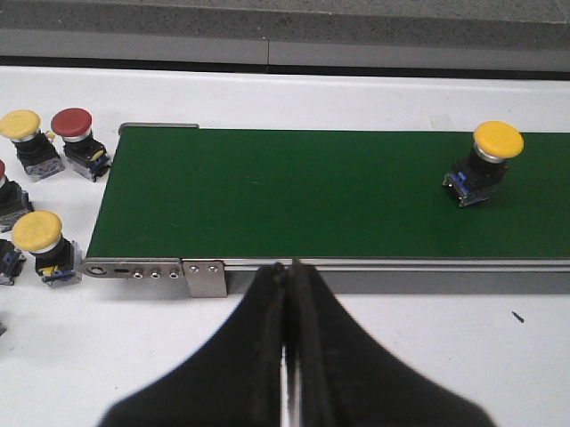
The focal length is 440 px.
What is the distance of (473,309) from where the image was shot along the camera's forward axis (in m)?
0.413

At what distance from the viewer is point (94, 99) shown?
556mm

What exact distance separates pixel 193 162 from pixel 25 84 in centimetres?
30.9

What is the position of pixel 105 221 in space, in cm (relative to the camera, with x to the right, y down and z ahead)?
(-15.2, 2.3, 37.1)

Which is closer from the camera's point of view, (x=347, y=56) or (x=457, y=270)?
(x=457, y=270)

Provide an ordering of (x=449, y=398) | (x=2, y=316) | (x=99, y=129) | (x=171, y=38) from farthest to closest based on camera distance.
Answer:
(x=171, y=38) > (x=99, y=129) > (x=2, y=316) > (x=449, y=398)

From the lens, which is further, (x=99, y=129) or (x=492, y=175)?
(x=99, y=129)

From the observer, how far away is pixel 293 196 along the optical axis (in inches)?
15.63

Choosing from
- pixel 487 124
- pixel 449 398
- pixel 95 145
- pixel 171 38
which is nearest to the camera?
pixel 449 398

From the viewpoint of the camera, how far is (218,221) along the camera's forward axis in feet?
1.236

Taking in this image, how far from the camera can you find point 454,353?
0.388m

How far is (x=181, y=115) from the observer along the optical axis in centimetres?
54.7

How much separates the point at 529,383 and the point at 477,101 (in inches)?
14.24

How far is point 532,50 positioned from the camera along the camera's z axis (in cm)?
57.4

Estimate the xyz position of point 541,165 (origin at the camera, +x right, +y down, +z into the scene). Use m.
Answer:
(0.252, -0.028, 0.433)

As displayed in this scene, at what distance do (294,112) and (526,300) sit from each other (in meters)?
0.332

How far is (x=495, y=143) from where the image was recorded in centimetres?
35.2

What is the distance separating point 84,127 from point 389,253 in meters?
0.311

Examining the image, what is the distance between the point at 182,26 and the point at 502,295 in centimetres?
46.7

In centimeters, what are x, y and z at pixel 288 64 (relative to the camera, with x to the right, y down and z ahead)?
(0.3, -17.8, 60.3)

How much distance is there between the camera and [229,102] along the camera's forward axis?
0.566 m

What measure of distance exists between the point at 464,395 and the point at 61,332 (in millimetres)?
348

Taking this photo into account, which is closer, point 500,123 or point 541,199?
point 500,123
